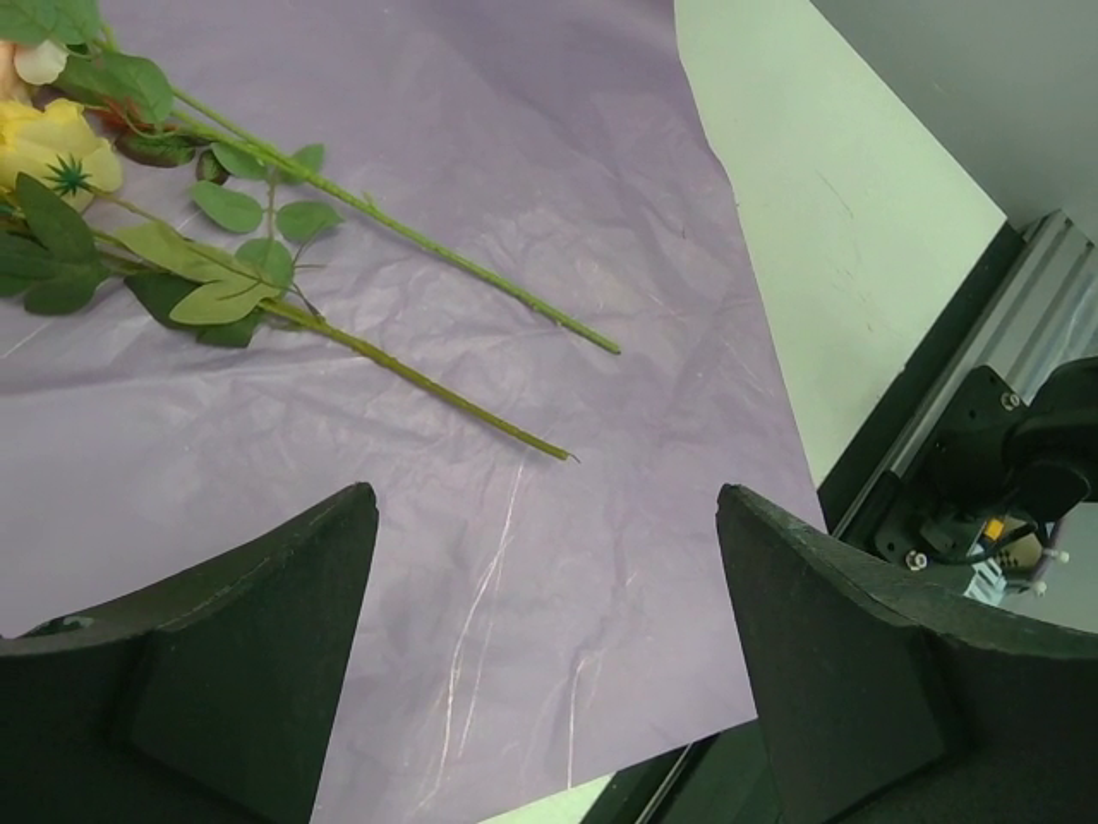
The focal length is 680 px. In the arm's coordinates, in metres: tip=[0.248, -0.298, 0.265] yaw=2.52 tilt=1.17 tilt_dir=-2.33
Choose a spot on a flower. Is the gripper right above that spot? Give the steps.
Flower: at (52, 145)
Spot straight below the gripper: (415, 560)
Offset right in the image ≈ -0.195 m
Offset up in the image ≈ 0.196 m
Image right, in the arm's axes = (cos(yaw), sin(yaw)) = (cos(2.52), sin(2.52)) = (-0.813, 0.582)
Image up, in the arm's axes = (-sin(yaw), cos(yaw)) = (-0.582, -0.813)
Move = offset right × image right + offset up × image up = -0.195 × (-0.813, 0.582) + 0.196 × (-0.582, -0.813) = (0.044, -0.273) m
Goal = tip + move = (0.248, -0.298) + (0.044, -0.273) = (0.292, -0.571) m
Distance to move = √(0.044² + (-0.273)²) = 0.277 m
Lined up (within 0.02 m)? 0.277 ≥ 0.02, so no
